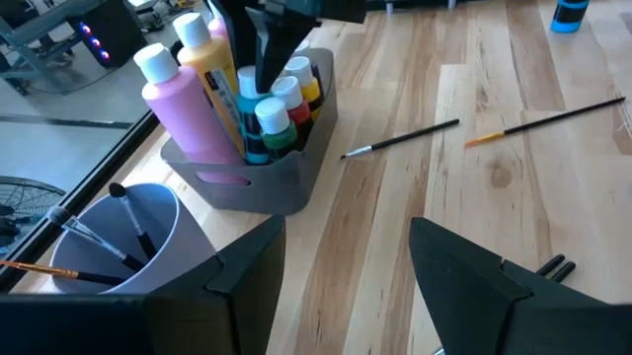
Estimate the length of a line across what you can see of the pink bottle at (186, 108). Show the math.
Actual span ≈ 4.6 cm
Endpoints: (161, 123), (207, 98)
Apparent span = √((207 - 161)² + (123 - 98)²) = 52 px
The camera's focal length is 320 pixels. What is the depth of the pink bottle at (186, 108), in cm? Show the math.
Depth = focal length × actual span / apparent span = 320 × 4.6 / 52 = 28.3 cm
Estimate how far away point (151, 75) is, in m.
0.256
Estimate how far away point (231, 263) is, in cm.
7.1
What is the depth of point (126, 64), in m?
3.117
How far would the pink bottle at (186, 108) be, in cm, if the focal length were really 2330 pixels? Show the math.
Depth = focal length × actual span / apparent span = 2330 × 4.6 / 52 = 206.1 cm
